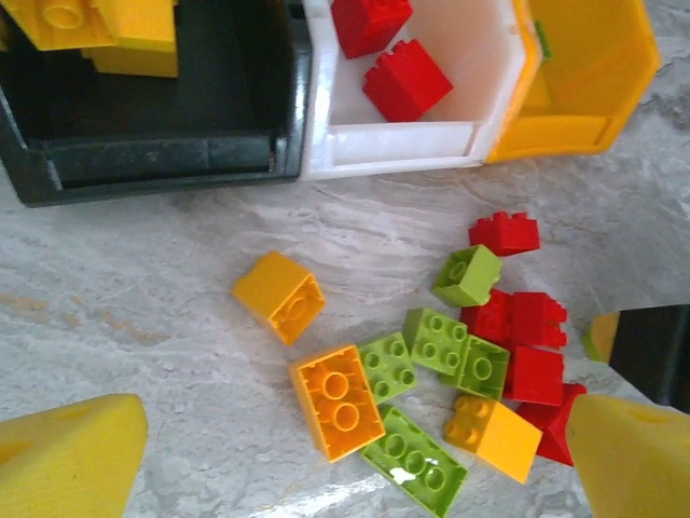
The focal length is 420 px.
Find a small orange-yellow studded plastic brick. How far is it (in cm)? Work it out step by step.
Location: (329, 380)
Edge pixels: (320, 353), (353, 450)
Apparent size = sqrt((353 - 320)^2 + (450 - 353)^2) = 102 px
Actual size: about 4.9 cm
Depth = focal length * actual size / apparent size = 420 * 4.9 / 102 = 20.2 cm
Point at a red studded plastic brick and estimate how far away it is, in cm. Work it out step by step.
Location: (405, 83)
Edge pixels: (381, 54), (426, 111)
Apparent size = sqrt((426 - 381)^2 + (111 - 54)^2) = 73 px
Actual size: about 4.2 cm
Depth = focal length * actual size / apparent size = 420 * 4.2 / 73 = 24.2 cm
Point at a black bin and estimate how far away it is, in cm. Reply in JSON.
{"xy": [76, 124], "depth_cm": 20.5}
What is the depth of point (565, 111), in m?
0.329
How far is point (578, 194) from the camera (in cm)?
33.7
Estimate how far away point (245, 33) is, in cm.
23.0
